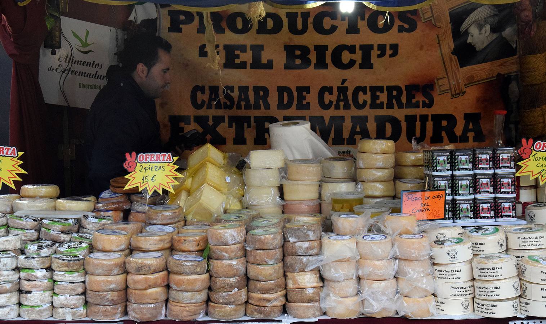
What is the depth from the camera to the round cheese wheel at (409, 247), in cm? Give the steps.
Opposite edges: (394, 247), (430, 247)
Real size across the view ≈ 19.6 cm
Apparent size = 430 − 394 = 36 px
Focal length ≈ 470 px
Distance from the camera = focal length × real size / apparent size = 470 × 19.6 / 36 = 255.9 cm
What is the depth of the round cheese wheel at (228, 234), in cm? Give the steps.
Opposite edges: (207, 237), (246, 232)
Real size across the view ≈ 20.8 cm
Apparent size = √((246 − 207)² + (237 − 232)²) = 39 px
Distance from the camera = focal length × real size / apparent size = 470 × 20.8 / 39 = 250.7 cm
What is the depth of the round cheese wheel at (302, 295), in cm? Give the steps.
Opposite edges: (286, 297), (320, 294)
Real size across the view ≈ 18.3 cm
Apparent size = √((320 − 286)² + (297 − 294)²) = 34 px
Distance from the camera = focal length × real size / apparent size = 470 × 18.3 / 34 = 253.0 cm
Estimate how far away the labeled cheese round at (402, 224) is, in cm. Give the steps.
Opposite edges: (382, 223), (417, 221)
Real size across the view ≈ 20.0 cm
Apparent size = √((417 − 382)² + (223 − 221)²) = 35 px
Distance from the camera = focal length × real size / apparent size = 470 × 20.0 / 35 = 268.6 cm
